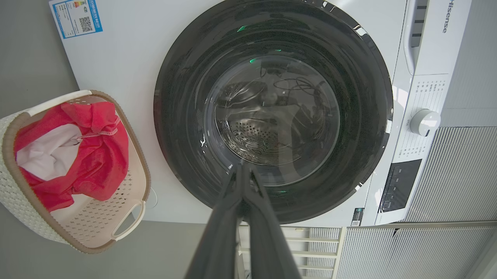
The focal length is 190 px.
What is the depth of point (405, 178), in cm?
41.3
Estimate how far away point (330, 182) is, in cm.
39.5
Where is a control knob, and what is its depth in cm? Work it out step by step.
Position in the image: (425, 122)
Edge pixels: (420, 135), (429, 109)
Size in pixels = sqrt((429 - 420)^2 + (135 - 109)^2) = 28 px
True size: about 5.1 cm
Distance from the camera = focal length * true size / size in pixels = 190 * 5.1 / 28 = 34.6 cm
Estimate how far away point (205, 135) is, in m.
0.423
